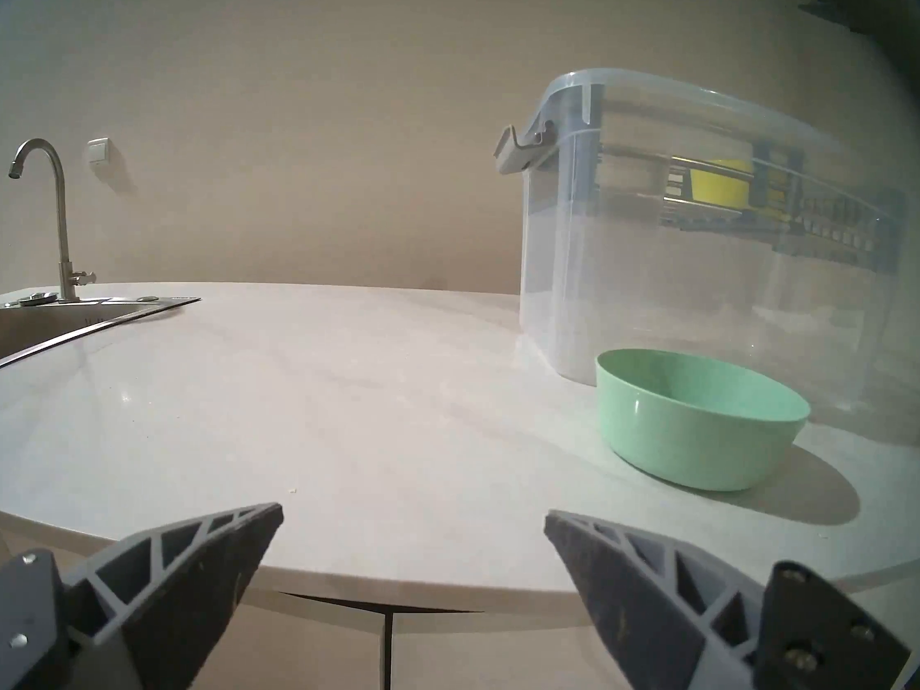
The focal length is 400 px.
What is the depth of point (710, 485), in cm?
17.9
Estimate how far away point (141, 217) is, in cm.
109.7
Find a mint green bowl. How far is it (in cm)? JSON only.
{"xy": [699, 422], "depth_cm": 16.4}
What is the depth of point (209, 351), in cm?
37.9
